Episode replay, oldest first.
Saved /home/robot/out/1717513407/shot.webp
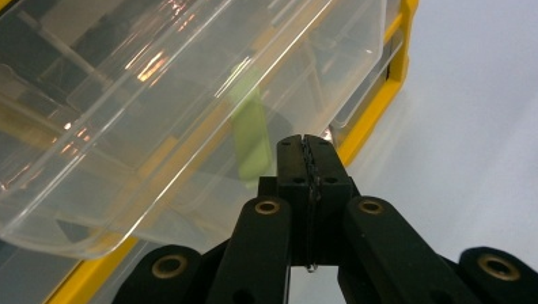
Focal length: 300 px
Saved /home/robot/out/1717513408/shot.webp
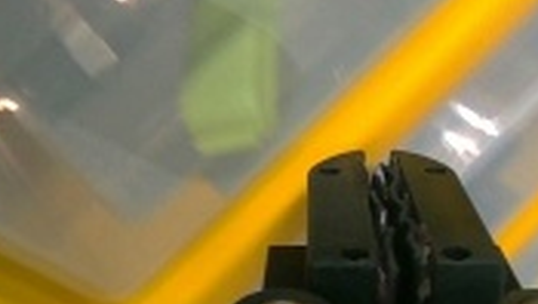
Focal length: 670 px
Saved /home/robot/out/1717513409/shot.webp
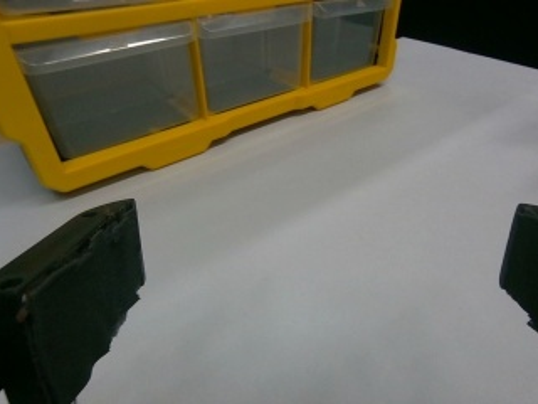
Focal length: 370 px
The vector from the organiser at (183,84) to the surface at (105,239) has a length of 0.253 m.
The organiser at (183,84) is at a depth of 0.305 m.
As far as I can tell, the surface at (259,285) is 0.213 m from the camera.
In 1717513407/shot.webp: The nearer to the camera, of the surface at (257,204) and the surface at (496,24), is the surface at (257,204).
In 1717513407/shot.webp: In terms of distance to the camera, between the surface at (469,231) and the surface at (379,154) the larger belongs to the surface at (379,154).
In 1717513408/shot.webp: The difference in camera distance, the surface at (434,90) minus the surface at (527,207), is -0.076 m.
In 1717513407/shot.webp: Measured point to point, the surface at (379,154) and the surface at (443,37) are 0.184 m apart.
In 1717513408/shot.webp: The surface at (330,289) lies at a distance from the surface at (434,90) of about 0.049 m.
